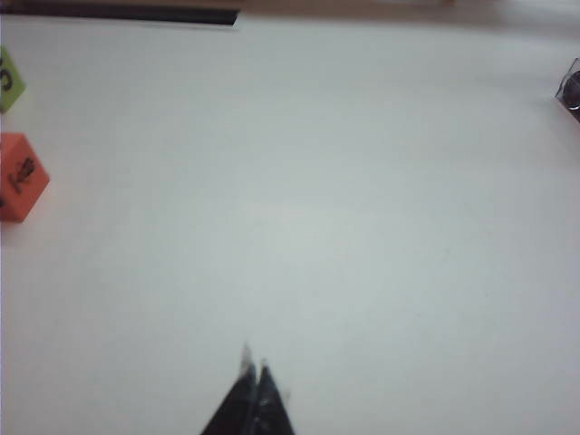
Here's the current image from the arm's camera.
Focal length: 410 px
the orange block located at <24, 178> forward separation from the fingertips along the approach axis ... 9.3 inches
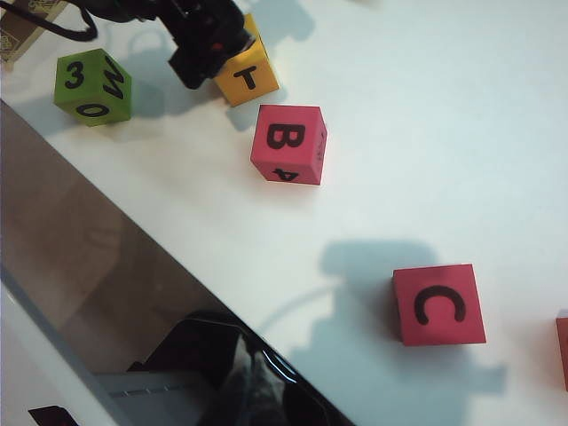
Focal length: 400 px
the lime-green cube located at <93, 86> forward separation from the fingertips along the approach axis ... 12.6 inches
